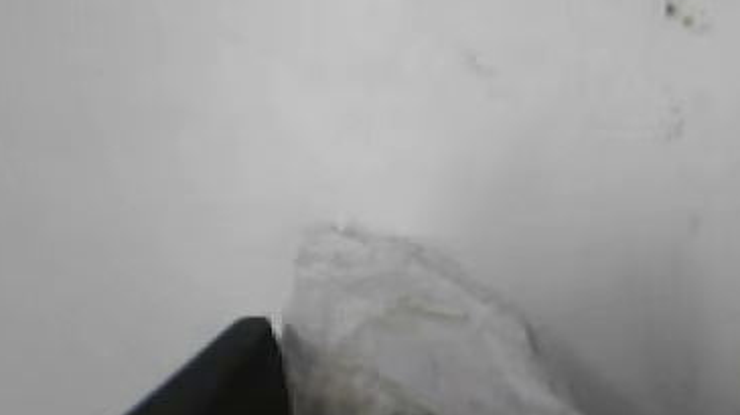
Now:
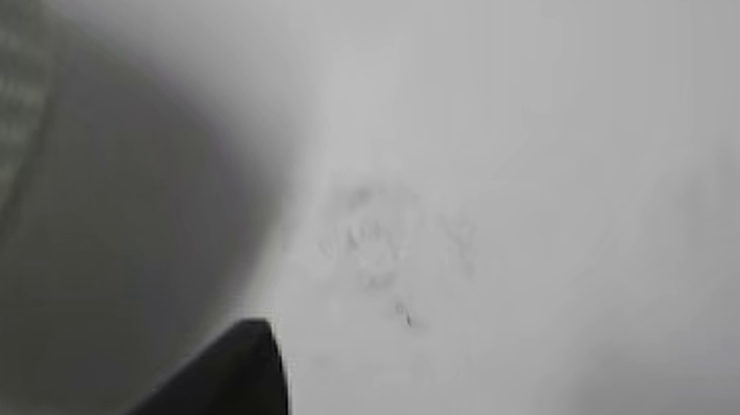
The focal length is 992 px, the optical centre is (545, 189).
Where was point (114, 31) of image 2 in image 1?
out of view
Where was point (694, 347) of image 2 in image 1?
out of view
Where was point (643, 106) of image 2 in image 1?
out of view
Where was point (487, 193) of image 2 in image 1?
out of view
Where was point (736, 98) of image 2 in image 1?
out of view
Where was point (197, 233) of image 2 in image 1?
out of view
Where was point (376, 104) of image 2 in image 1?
out of view
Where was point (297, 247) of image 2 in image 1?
out of view
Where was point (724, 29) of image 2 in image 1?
out of view
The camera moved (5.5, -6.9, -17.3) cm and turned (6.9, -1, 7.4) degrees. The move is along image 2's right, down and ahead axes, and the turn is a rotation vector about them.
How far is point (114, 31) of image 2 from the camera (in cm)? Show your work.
Match in image 1: out of view, so can't triangulate
Depth ≈ 31.3 cm
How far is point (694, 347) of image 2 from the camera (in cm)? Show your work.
Match in image 1: out of view, so can't triangulate
Depth ≈ 30.7 cm
